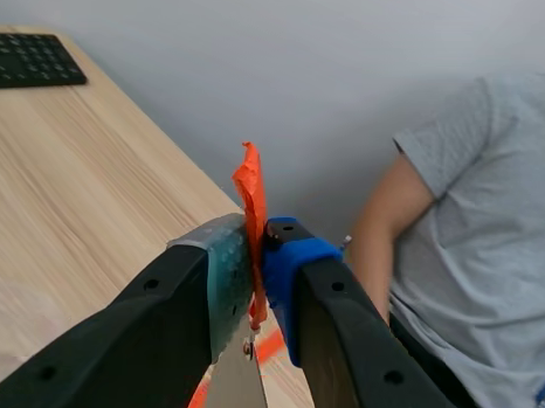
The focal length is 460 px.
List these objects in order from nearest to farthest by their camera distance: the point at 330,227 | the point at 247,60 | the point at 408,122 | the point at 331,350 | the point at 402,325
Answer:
the point at 331,350, the point at 402,325, the point at 247,60, the point at 408,122, the point at 330,227

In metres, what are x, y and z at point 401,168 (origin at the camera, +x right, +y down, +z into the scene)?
(0.237, -0.064, 0.830)

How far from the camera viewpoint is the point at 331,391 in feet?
0.26

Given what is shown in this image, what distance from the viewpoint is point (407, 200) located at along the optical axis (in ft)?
2.67

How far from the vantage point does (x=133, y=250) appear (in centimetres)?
52.6

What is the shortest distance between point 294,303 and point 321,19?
795mm

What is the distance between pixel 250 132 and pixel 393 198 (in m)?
0.33

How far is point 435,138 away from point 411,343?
363 millimetres

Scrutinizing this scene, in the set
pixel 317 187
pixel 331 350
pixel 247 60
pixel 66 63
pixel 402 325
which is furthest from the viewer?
pixel 317 187

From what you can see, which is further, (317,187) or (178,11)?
(317,187)

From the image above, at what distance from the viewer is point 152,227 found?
1.846 ft

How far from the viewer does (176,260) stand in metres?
0.10

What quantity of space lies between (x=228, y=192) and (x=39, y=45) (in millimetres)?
469

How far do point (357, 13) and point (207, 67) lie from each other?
0.939 ft

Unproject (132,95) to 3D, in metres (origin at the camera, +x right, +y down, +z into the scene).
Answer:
(-0.262, -0.204, 0.888)

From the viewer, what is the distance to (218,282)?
4.24 inches

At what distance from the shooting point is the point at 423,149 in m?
0.81

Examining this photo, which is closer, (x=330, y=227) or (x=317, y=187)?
(x=317, y=187)

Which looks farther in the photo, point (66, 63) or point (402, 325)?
point (402, 325)

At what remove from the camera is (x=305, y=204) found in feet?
3.56

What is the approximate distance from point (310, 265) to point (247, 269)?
30 millimetres

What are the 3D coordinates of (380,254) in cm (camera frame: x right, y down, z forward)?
(19.0, 8.9, 79.5)

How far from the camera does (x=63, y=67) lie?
0.71 meters
